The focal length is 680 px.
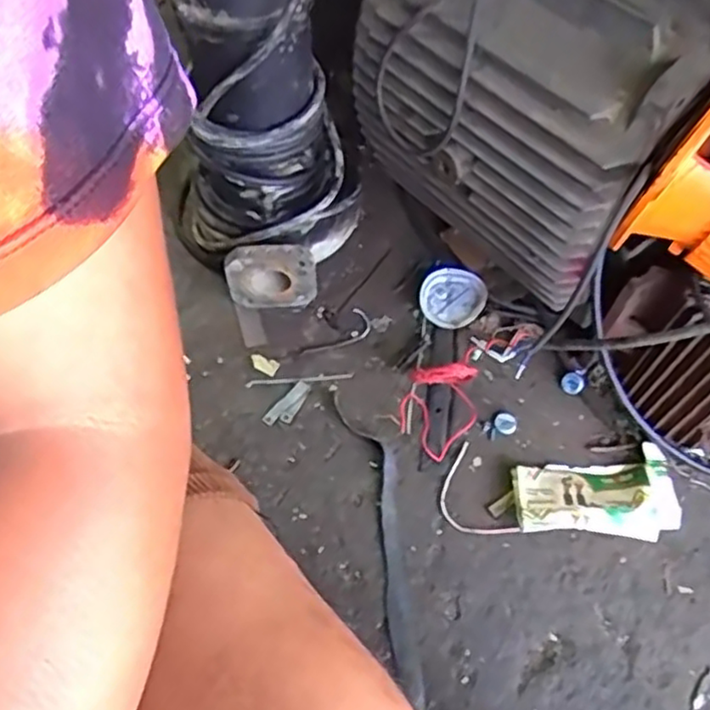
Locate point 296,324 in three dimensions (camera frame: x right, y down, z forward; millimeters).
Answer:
(-79, -39, 926)

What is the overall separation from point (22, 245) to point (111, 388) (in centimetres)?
5.1

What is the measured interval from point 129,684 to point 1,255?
0.135 metres

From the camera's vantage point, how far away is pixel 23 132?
6.98 inches

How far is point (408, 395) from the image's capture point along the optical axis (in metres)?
0.845

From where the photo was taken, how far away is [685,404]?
76.7cm

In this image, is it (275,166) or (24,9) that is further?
(275,166)

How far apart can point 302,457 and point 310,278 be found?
0.757 feet

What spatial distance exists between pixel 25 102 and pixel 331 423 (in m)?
0.697

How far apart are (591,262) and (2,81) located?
23.54 inches

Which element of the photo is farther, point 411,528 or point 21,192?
point 411,528

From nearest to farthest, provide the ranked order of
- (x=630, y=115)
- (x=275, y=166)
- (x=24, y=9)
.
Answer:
(x=24, y=9)
(x=630, y=115)
(x=275, y=166)

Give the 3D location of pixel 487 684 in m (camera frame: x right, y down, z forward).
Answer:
(0.141, 0.353, 0.706)

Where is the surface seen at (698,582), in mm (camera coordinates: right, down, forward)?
(385, 256, 747)

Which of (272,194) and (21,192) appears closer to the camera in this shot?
(21,192)

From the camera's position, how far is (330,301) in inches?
36.71

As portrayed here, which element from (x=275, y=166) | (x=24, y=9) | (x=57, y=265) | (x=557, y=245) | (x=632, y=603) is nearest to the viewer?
(x=24, y=9)

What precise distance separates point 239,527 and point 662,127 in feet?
1.618

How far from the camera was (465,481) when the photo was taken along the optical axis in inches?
31.84

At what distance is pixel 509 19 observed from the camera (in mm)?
664

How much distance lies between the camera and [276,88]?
747 millimetres

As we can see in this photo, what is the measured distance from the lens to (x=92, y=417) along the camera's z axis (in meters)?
0.214

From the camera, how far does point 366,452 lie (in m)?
0.826
